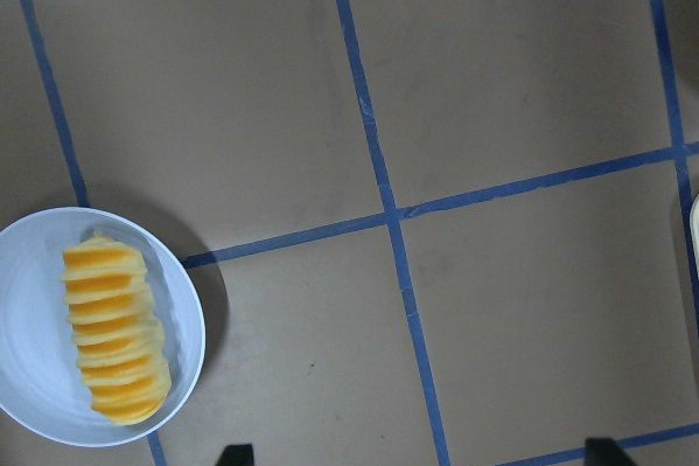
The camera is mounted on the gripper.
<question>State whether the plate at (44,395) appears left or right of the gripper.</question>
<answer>left</answer>
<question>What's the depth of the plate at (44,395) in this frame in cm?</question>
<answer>46.5</answer>
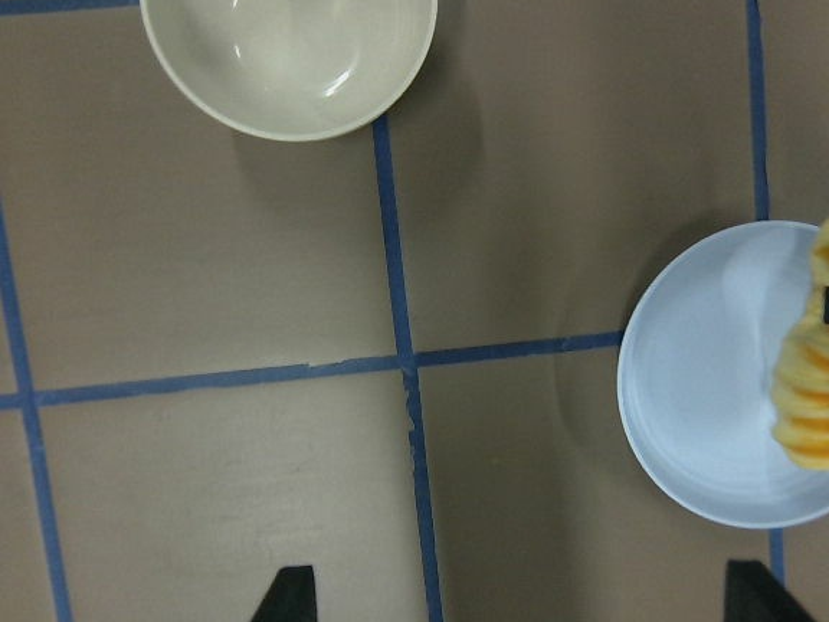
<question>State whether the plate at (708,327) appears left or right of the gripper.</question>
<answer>right</answer>
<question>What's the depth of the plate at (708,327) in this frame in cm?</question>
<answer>44.2</answer>
